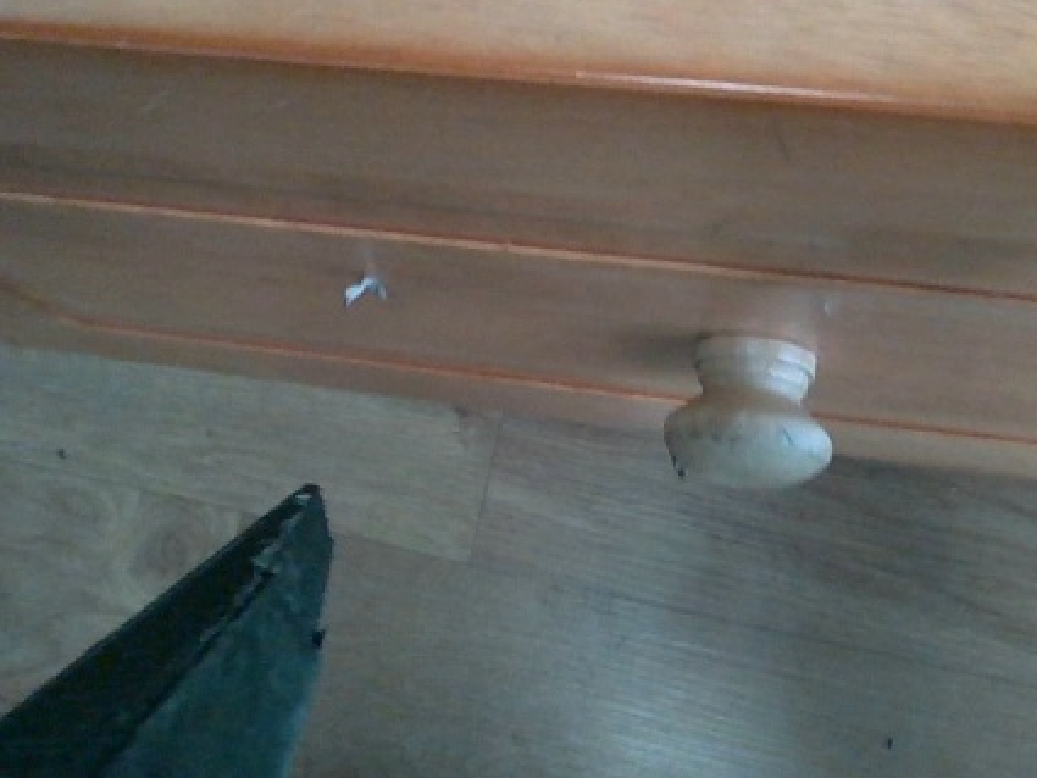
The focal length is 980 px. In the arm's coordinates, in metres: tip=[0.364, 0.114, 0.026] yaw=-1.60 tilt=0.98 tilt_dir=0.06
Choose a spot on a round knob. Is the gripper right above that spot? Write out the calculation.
Round knob: pixel (750, 415)
Spot straight below the gripper: (740, 702)
Offset right in the image ≈ 0.006 m
Offset up in the image ≈ 0.020 m
Image right, in the arm's axes = (cos(yaw), sin(yaw)) = (cos(-1.60), sin(-1.60)) = (-0.029, -1.000)
Image up, in the arm's axes = (-sin(yaw), cos(yaw)) = (1.000, -0.029)
Move = offset right × image right + offset up × image up = 0.006 × (-0.029, -1.000) + 0.020 × (1.000, -0.029) = (0.020, -0.007) m
Target = tip + move = (0.364, 0.114) + (0.020, -0.007) = (0.384, 0.107) m
Distance to move = √(0.020² + (-0.007)²) = 0.021 m
Lined up (within 0.02 m)? 0.021 ≥ 0.02, so no
